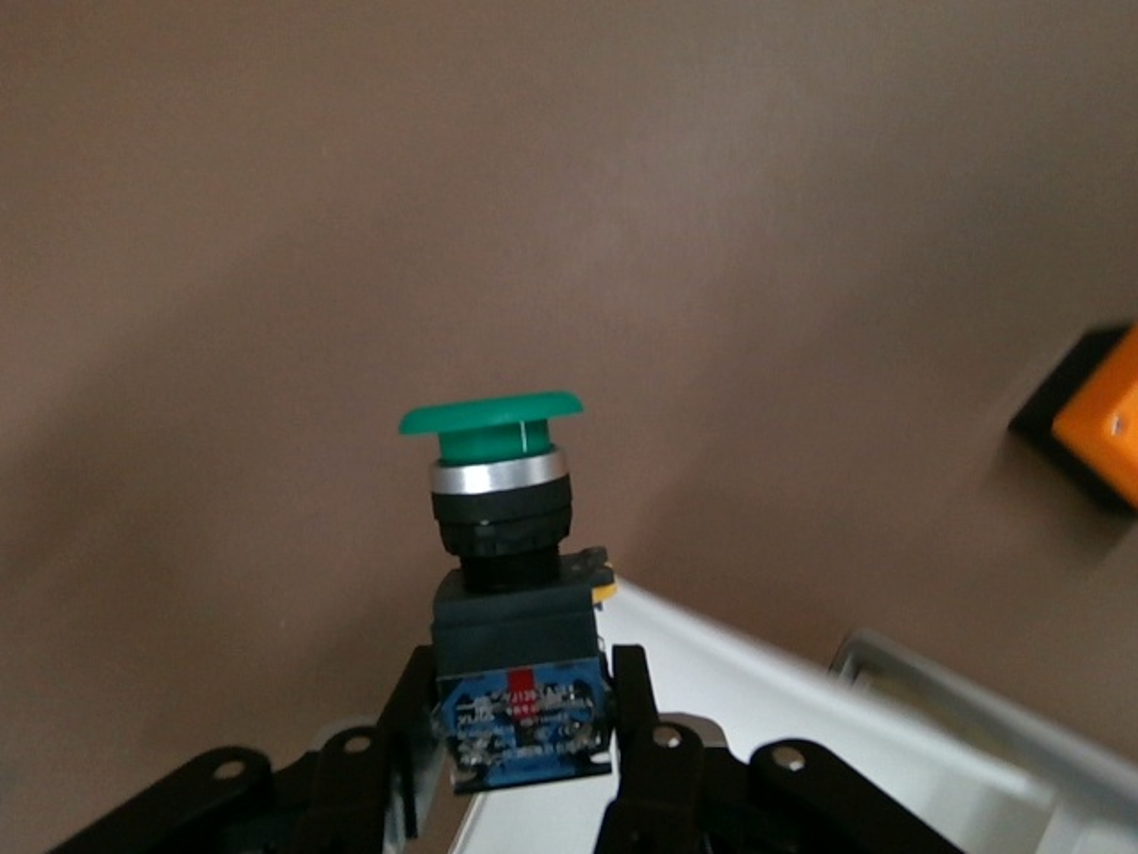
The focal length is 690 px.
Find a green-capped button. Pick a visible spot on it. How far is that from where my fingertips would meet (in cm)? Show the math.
Where the fingertips would meet: pixel (527, 680), depth ≈ 16.4 cm
Green-capped button: pixel (495, 427), depth ≈ 13.3 cm
Forward = object depth − fingertip depth = 13.3 − 16.4 = -3.1 cm
Right of the fingertips ≈ -0.4 cm
Down from the fingertips ≈ -6.0 cm
Straight-line distance = √(forward² + right² + down²) = √((-3.1)² + (-0.4)² + (-6.0)²) = 6.8 cm
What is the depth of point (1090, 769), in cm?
21.1
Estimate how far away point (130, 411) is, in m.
0.347
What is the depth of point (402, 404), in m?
0.353
